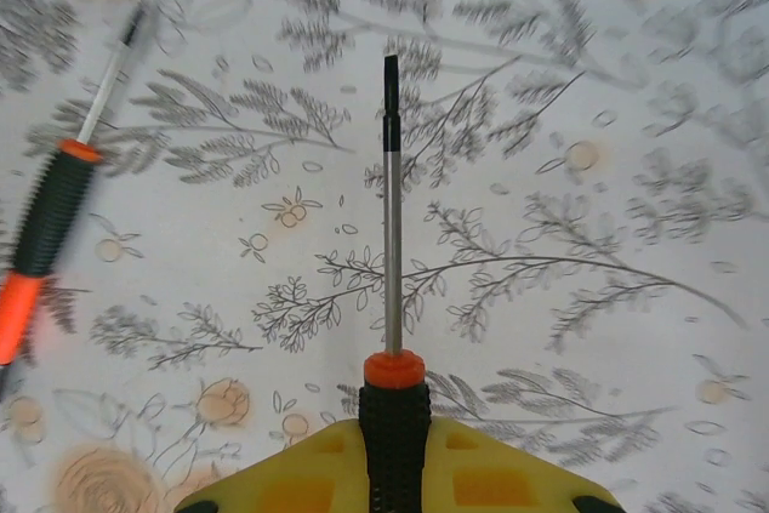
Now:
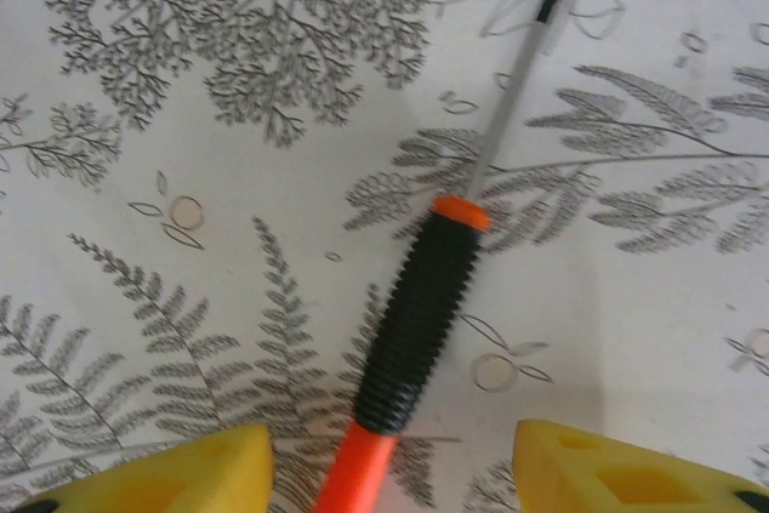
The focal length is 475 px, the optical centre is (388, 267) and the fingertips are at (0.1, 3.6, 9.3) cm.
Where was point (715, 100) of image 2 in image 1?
[233, 97]
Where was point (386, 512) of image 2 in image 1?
[46, 334]
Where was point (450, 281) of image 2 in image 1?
[73, 191]
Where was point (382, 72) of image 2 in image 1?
[46, 60]
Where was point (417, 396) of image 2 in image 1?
[50, 257]
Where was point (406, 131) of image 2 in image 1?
[61, 99]
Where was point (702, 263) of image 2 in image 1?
[225, 192]
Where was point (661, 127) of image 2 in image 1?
[204, 110]
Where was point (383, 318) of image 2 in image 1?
[30, 210]
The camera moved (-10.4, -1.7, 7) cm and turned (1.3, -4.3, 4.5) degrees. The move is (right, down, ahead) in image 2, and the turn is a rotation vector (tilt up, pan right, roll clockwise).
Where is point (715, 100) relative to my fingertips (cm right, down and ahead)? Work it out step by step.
Match in image 1: (233, 97)
Lens distortion: small
With the camera's turn undone = (233, 97) rotated by (-1.3, 4.3, -4.5) degrees = (261, 124)
Disparity in x = 261 - 715 = -454 px
Pixels from centre = 261 - 388 = -127 px
Depth = (focal length * move right - pixels from centre * move ahead) / disparity = (475 * (-10.4) - (-127) * 7) / (-454) = (-4940 - (-889)) / (-454) = -4051 / (-454) = 8.9 cm
Right of the camera = (x - centre x) * depth / focal length = (715 - 388) * 8.9 / 475 = 6.1 cm
Down from the camera = (y - centre y) * depth / focal length = (100 - 267) * 8.9 / 475 = -3.1 cm
Offset = (right, down, depth) - fingertips = (6.1, -3.1, 8.9) - (0.1, 3.6, 9.3) = (6.0, -6.7, -0.4) cm
If I closed now, would that point be between the fingertips? no
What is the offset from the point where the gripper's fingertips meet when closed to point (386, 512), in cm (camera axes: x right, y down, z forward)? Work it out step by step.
Match in image 1: (46, 334)
Lens distortion: small
With the camera's turn undone = (46, 334) rotated by (-1.3, 4.3, -4.5) degrees = (103, 366)
Disparity in x = 103 - 386 = -283 px
Pixels from centre = 103 - 388 = -285 px
Depth = (focal length * move right - pixels from centre * move ahead) / disparity = (475 * (-10.4) - (-285) * 7) / (-283) = (-4940 - (-1995)) / (-283) = -2945 / (-283) = 10.4 cm
Right of the camera = (x - centre x) * depth / focal length = (386 - 388) * 10.4 / 475 = 0.0 cm
Down from the camera = (y - centre y) * depth / focal length = (512 - 267) * 10.4 / 475 = 5.4 cm
Offset = (right, down, depth) - fingertips = (0.0, 5.4, 10.4) - (0.1, 3.6, 9.3) = (-0.1, 1.8, 1.1) cm
If I closed now, would that point be between the fingertips? no
